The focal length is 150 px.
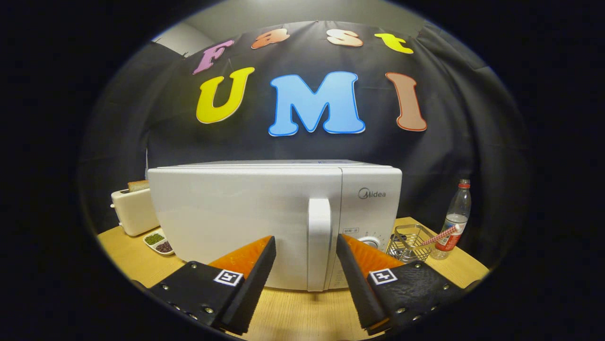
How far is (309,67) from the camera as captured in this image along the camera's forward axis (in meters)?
0.467

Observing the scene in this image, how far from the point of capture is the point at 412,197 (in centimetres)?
45.8

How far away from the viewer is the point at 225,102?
51.9 cm

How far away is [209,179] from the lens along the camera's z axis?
0.502ft

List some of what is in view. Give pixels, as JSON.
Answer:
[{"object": "black cloth wall", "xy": [453, 142]}, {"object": "pale grey wall", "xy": [293, 14]}, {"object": "light wooden worktop", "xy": [293, 312]}]

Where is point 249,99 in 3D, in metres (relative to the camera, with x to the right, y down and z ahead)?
(-0.226, -0.349, 0.508)

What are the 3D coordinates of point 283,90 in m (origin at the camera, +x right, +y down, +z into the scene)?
(-0.089, -0.367, 0.487)

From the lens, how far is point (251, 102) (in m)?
0.509

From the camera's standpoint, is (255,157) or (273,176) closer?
(273,176)

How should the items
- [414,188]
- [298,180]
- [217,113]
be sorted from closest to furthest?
[298,180], [414,188], [217,113]

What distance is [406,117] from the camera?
0.429 metres

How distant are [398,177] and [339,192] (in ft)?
0.212

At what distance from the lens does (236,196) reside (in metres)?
0.153

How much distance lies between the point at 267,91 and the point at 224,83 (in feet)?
0.856

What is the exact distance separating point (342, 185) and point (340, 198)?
0.048 ft

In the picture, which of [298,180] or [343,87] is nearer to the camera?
[298,180]

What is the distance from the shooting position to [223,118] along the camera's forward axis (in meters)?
0.525

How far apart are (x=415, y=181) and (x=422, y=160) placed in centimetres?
8.9
